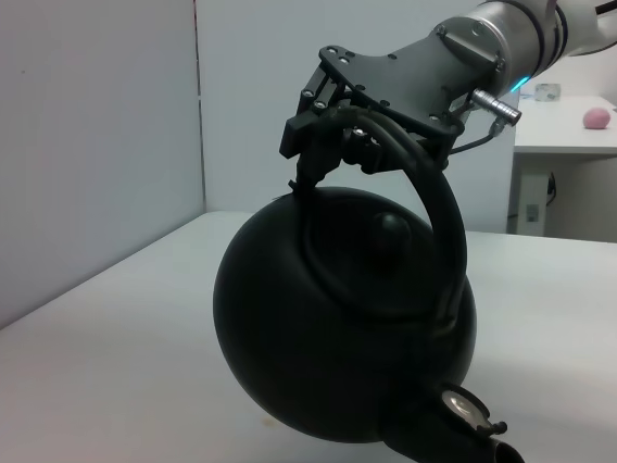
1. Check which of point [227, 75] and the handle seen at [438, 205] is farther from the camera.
point [227, 75]
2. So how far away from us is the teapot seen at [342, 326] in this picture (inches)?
11.1 inches
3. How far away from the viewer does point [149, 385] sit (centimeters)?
47.0 centimeters
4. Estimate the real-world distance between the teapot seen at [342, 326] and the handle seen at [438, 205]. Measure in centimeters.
6.5 centimeters
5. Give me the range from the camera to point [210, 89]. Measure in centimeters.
87.0 centimeters
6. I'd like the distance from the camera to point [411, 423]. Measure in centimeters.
27.6 centimeters
